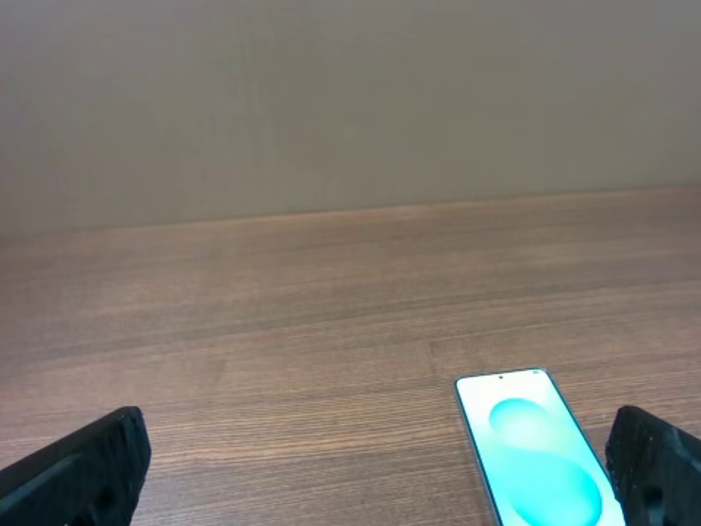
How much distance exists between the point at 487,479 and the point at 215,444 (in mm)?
172

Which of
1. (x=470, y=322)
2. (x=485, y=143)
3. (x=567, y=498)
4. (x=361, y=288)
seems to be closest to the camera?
(x=567, y=498)

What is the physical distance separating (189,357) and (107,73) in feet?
1.140

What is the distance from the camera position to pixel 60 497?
0.238ft

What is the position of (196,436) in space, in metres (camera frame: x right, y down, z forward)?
(-0.101, 0.115, 0.319)

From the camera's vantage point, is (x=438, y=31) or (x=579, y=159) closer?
(x=438, y=31)

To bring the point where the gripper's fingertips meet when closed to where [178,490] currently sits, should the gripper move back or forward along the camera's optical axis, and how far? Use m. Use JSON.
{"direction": "forward", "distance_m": 0.190}

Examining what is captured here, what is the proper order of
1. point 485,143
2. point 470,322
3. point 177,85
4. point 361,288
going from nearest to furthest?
1. point 470,322
2. point 361,288
3. point 177,85
4. point 485,143

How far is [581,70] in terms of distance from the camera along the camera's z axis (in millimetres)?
549

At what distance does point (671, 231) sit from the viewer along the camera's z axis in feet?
1.681

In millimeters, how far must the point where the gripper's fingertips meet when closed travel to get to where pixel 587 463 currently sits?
238

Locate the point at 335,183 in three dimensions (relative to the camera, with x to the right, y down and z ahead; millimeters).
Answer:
(-19, -102, 611)

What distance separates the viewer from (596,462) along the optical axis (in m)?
0.271

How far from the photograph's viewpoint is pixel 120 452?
0.287ft

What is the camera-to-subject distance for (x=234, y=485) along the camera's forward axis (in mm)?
285

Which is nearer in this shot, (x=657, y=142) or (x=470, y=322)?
(x=470, y=322)

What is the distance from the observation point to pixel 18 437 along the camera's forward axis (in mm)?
332

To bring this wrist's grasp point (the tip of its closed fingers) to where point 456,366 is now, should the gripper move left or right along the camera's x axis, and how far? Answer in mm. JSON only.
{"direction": "right", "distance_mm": 75}

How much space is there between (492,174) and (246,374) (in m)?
0.415

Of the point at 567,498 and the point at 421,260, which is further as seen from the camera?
the point at 421,260

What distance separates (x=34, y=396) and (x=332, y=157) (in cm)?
38.8

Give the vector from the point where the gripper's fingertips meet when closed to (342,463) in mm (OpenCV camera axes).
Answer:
(-10, 89, 196)

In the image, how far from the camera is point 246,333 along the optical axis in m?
0.412

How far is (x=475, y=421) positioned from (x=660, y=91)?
51.3cm

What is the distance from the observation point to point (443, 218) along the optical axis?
1.907 feet

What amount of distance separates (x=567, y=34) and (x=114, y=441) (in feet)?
1.996

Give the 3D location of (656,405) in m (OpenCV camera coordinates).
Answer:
(0.208, 0.097, 0.305)
